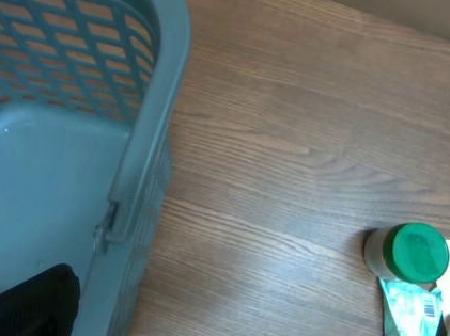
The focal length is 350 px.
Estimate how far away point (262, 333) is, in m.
0.416
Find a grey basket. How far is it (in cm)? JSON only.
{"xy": [56, 45], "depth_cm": 28.8}
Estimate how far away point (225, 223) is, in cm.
44.6
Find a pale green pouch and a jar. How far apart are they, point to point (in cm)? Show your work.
Pale green pouch: at (413, 304), depth ≈ 42.0 cm
Jar: at (405, 248), depth ≈ 37.6 cm
Difference across the image ≈ 8.5 cm
Depth difference = 42.0 - 37.6 = 4.4 cm
Total distance = √(difference across the image² + depth difference²) = √(8.5² + 4.4²) = 9.6 cm
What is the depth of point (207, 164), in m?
0.464
